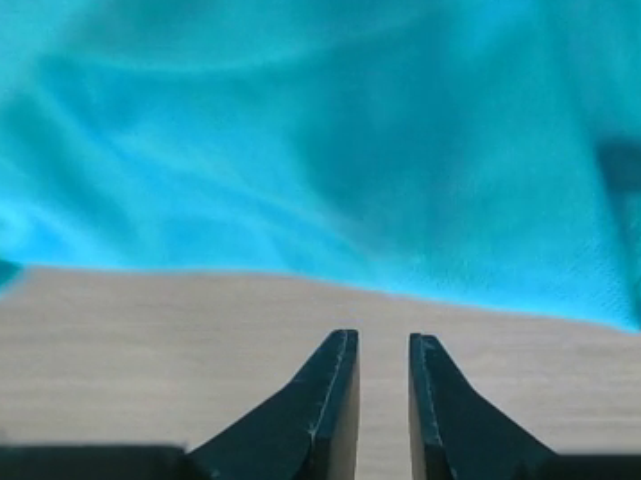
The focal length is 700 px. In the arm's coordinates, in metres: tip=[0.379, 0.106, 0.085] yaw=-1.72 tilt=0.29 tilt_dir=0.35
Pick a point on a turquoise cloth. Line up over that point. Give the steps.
Turquoise cloth: pixel (339, 56)
Where the gripper would land: (407, 238)
Offset right in the picture: about -0.018 m
Offset up in the picture: about 0.046 m
Picture right, in the arm's axes = (cos(yaw), sin(yaw)) = (cos(-1.72), sin(-1.72)) = (-0.149, -0.989)
Picture up, in the arm's axes = (-sin(yaw), cos(yaw)) = (0.989, -0.149)
Move = offset right * picture right + offset up * picture up = -0.018 * (-0.149, -0.989) + 0.046 * (0.989, -0.149) = (0.048, 0.011) m
Target = tip + move = (0.379, 0.106) + (0.048, 0.011) = (0.427, 0.117) m
Distance to move = sqrt(0.048^2 + 0.011^2) = 0.049 m
Lined up already (within 0.02 m)? 0.049 >= 0.02, so no
